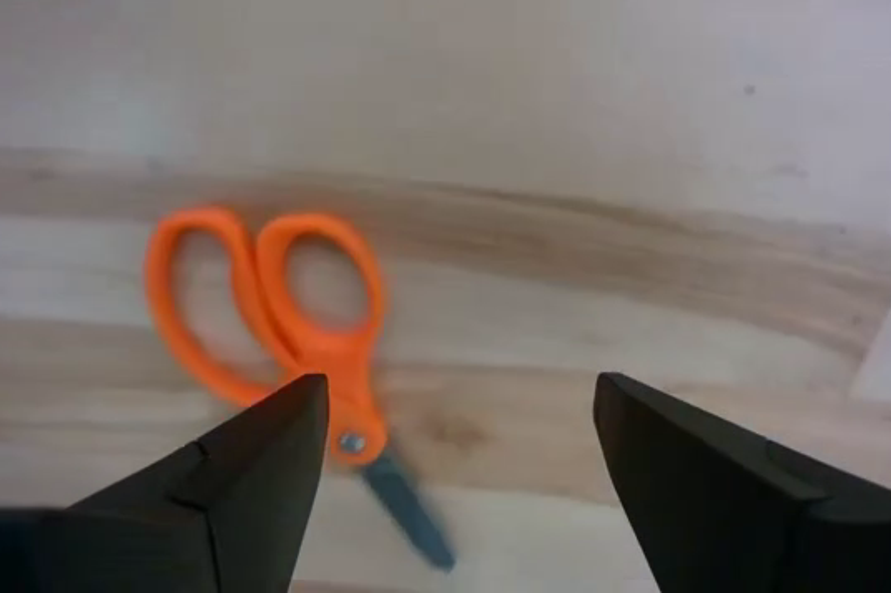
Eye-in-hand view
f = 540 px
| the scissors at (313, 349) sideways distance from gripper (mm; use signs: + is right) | -36 |
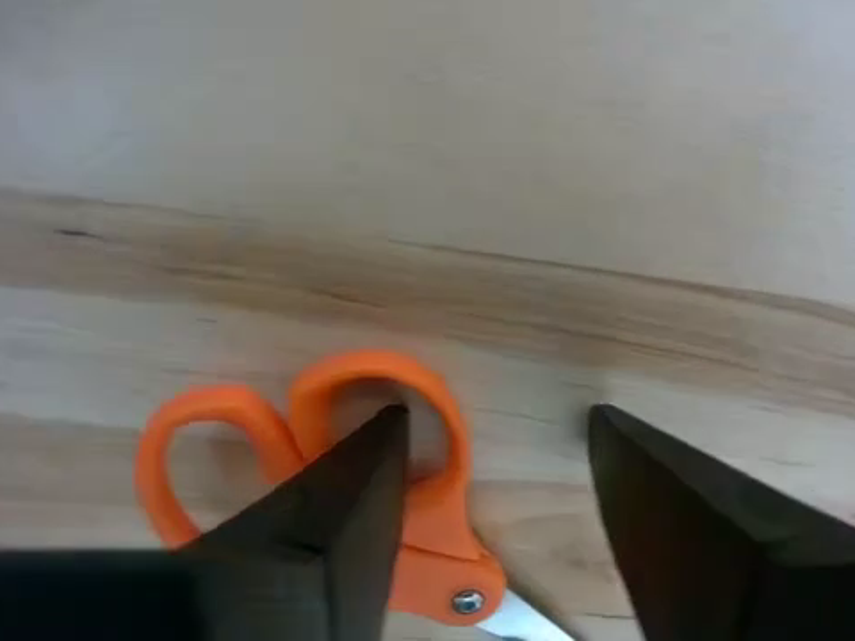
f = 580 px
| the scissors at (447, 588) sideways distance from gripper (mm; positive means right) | -11 |
